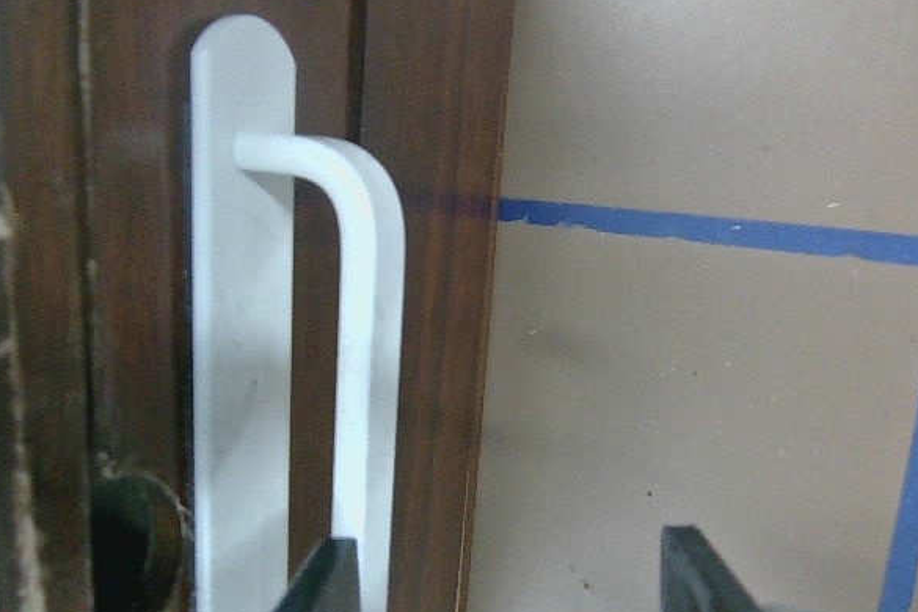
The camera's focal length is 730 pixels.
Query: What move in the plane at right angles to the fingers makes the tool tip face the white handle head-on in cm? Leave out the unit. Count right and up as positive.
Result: -4.9, 8.7
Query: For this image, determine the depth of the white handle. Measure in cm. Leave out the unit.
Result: 13.5
